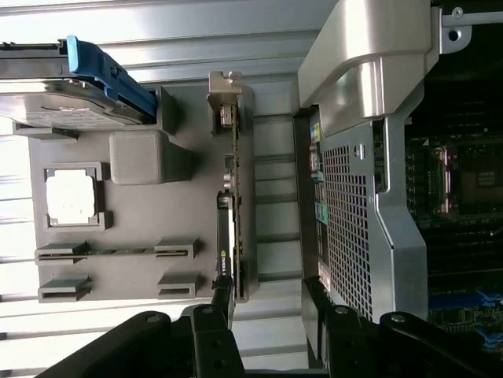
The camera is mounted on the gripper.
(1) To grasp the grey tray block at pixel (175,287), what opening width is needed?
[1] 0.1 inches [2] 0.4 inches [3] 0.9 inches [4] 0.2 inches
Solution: 3
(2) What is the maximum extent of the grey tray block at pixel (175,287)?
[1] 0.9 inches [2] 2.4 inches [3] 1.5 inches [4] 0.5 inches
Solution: 3
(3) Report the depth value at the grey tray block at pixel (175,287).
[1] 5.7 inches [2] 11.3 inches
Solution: 2
